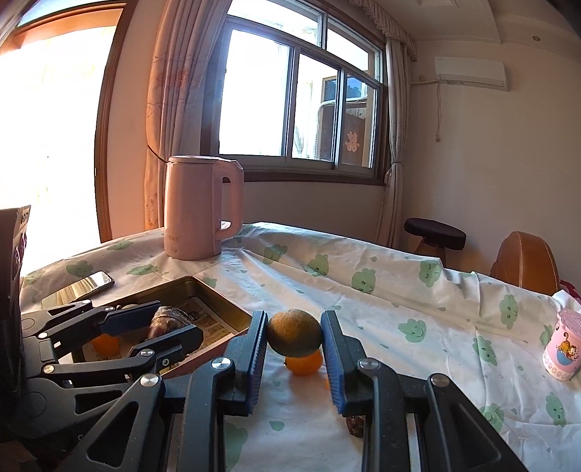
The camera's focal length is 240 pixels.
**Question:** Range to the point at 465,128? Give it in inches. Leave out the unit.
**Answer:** 68.8

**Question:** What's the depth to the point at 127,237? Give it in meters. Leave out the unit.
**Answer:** 0.499

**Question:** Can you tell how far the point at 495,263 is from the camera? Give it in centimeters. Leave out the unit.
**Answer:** 153.2

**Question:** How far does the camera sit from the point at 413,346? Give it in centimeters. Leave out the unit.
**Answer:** 26.2

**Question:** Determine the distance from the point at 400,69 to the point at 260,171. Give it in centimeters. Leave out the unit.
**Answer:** 188.3

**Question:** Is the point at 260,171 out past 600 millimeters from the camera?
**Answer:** yes

